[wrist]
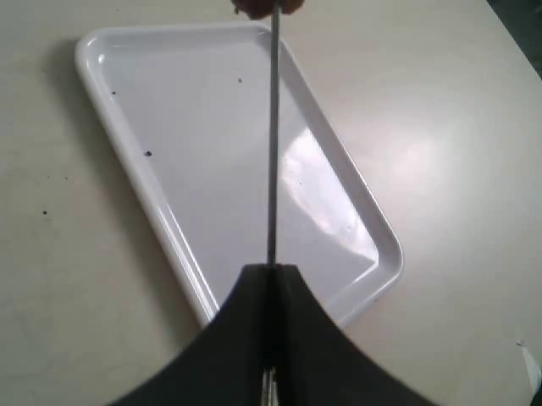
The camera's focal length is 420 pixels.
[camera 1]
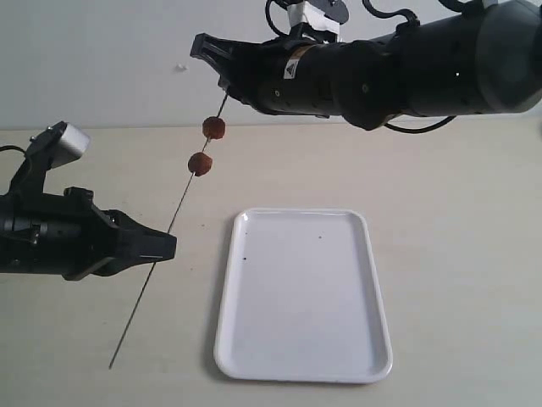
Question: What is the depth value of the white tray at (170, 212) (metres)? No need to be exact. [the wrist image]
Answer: I'd say 0.27 m.

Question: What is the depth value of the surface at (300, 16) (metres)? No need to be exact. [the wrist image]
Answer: Roughly 0.44 m.

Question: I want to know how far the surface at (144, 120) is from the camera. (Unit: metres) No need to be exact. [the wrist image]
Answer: 0.29 m, roughly.

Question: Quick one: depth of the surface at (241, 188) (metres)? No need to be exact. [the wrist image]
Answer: Roughly 0.31 m from the viewpoint.

